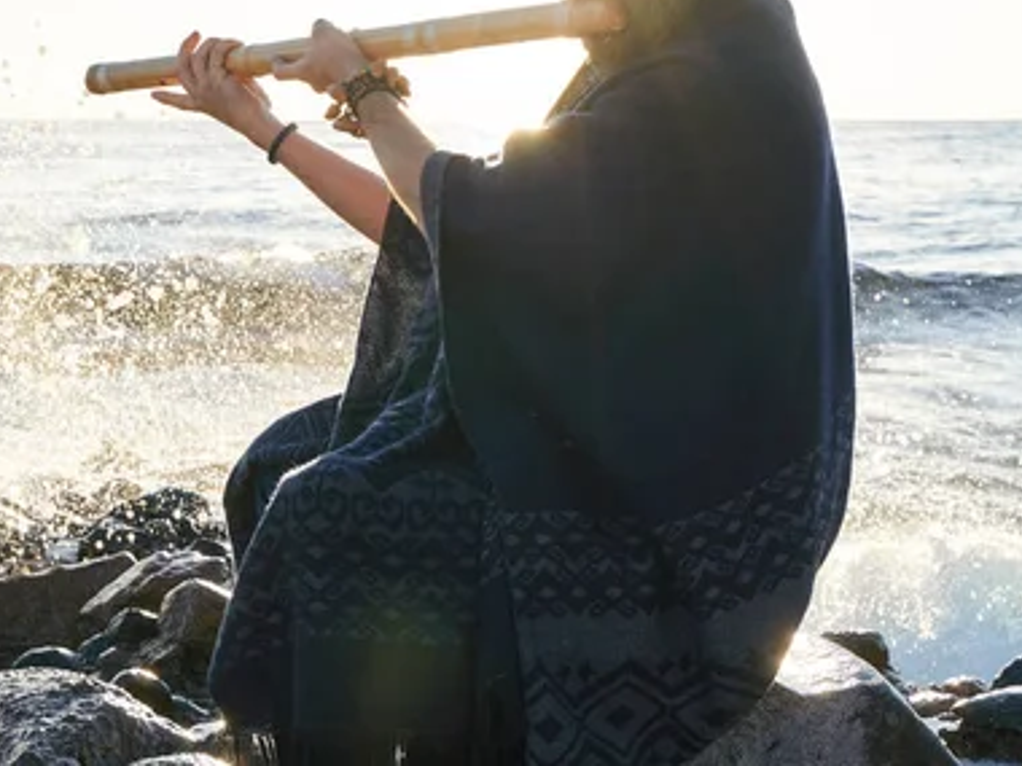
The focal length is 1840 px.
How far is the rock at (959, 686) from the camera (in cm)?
620.7
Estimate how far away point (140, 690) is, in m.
5.203
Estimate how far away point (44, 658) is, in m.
5.918
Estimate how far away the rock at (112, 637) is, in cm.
596.1
